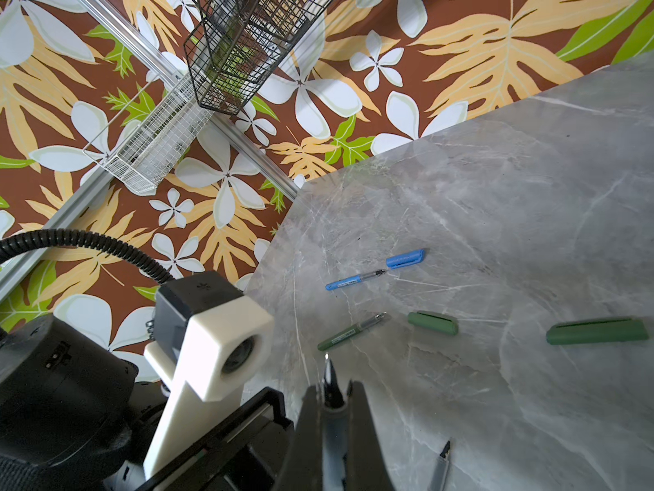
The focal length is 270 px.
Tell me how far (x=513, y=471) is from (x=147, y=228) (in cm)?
77.4

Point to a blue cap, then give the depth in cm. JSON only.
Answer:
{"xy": [404, 259], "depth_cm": 39.2}

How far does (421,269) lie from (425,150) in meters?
0.25

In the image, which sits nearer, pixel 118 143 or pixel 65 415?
pixel 65 415

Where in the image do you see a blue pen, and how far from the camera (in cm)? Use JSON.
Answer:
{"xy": [354, 279], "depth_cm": 44.5}

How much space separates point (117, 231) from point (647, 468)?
0.85m

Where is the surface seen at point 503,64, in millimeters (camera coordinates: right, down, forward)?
(254, -242, 396)

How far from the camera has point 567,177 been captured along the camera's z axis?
0.992ft

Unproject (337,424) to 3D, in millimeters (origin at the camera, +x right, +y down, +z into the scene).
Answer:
(3, 50, 83)

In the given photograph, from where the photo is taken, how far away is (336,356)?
397 millimetres

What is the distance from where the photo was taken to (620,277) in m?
0.23

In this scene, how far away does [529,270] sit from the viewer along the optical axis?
27.8 centimetres

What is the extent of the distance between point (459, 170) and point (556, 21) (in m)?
0.19

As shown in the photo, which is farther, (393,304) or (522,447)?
(393,304)

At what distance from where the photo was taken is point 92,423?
151mm

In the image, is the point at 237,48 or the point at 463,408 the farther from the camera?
the point at 237,48

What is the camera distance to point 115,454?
6.22 inches

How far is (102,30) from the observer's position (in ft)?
2.08

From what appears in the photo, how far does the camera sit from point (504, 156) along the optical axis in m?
0.38
